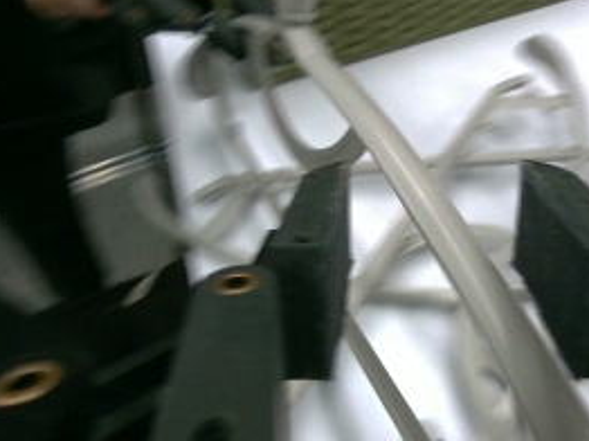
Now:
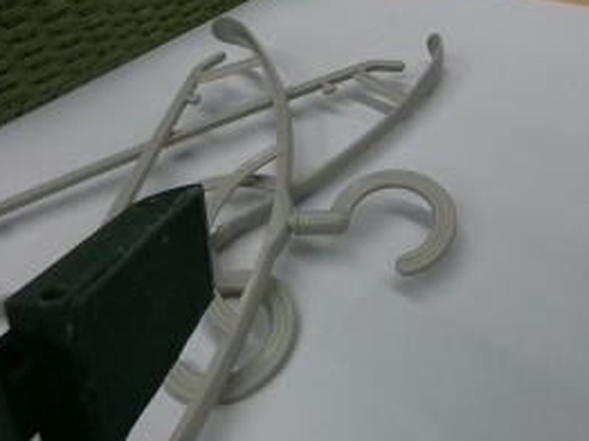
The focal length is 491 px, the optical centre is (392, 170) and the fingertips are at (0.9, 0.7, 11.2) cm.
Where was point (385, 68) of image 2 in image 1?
out of view
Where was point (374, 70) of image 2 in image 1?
out of view
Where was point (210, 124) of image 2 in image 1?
[502, 160]
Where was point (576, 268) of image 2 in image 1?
out of view
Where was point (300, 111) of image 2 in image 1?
out of view
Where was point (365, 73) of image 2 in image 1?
out of view
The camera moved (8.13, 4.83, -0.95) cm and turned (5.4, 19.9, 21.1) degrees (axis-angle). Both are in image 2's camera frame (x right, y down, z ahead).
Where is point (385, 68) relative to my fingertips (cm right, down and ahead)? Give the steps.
In image 1: out of view, so can't triangulate
Estimated depth: about 36.0 cm
Right of the camera = (x - centre x) * depth / focal length = (385 - 392) * 36.0 / 491 = -0.5 cm
Down from the camera = (y - centre y) * depth / focal length = (68 - 170) * 36.0 / 491 = -7.5 cm
From the fingertips = (right, down, depth) - fingertips = (-0.5, -7.5, 36.0) - (0.9, 0.7, 11.2) = (-1.4, -8.2, 24.8) cm
Between the fingers? no
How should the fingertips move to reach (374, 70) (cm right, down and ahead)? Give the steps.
In image 1: out of view, so can't triangulate
Estimated depth: about 36.2 cm
Right of the camera = (x - centre x) * depth / focal length = (374 - 392) * 36.2 / 491 = -1.3 cm
Down from the camera = (y - centre y) * depth / focal length = (70 - 170) * 36.2 / 491 = -7.4 cm
From the fingertips = (right, down, depth) - fingertips = (-1.3, -7.4, 36.2) - (0.9, 0.7, 11.2) = (-2.2, -8.1, 25.0) cm
Between the fingers? no
